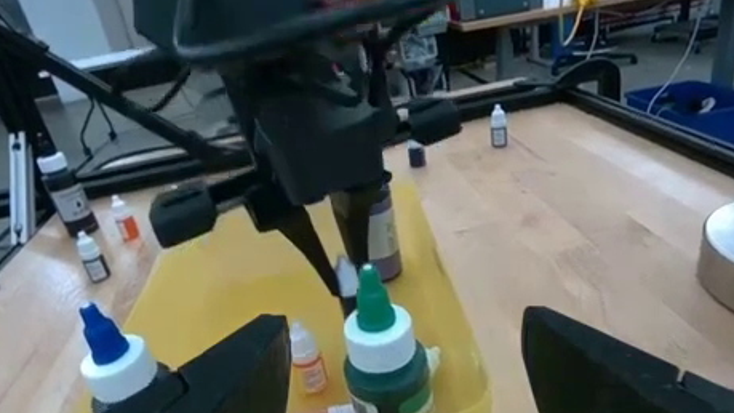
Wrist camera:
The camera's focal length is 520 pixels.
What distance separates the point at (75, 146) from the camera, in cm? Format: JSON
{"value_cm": 347.2}

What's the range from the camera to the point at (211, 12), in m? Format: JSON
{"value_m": 0.189}

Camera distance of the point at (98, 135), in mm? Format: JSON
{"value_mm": 3685}

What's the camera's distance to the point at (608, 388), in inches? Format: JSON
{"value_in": 2.9}

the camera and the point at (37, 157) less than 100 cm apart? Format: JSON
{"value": true}

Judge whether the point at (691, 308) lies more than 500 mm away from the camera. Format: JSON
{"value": false}

